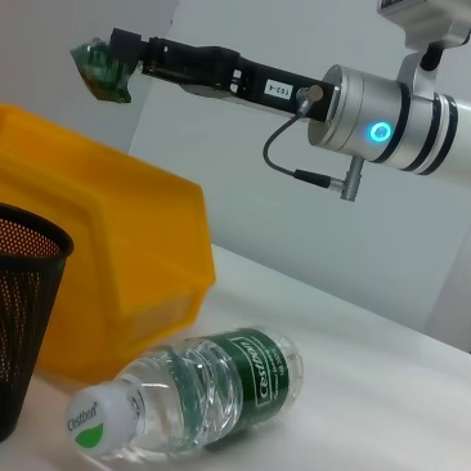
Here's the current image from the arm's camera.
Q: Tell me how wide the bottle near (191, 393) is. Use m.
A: 0.056 m
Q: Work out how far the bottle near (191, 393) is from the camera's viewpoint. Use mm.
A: 424 mm
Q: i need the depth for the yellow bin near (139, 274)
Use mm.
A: 581 mm
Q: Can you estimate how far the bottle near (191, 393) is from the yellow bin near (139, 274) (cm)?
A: 17.0 cm
